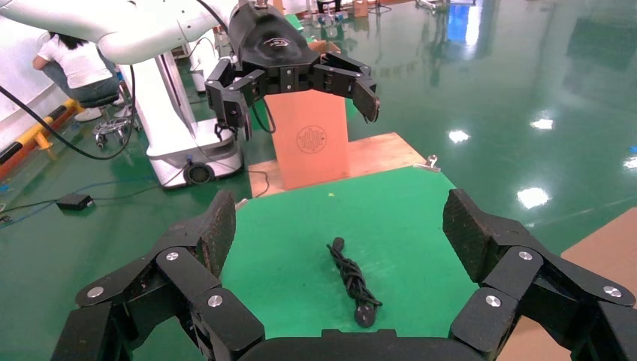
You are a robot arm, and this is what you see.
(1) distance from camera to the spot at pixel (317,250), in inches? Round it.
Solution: 26 in
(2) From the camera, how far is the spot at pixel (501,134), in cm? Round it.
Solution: 186 cm
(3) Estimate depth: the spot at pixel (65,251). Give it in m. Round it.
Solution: 1.73 m
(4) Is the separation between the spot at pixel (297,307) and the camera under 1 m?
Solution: yes
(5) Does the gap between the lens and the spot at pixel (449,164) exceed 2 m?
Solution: no
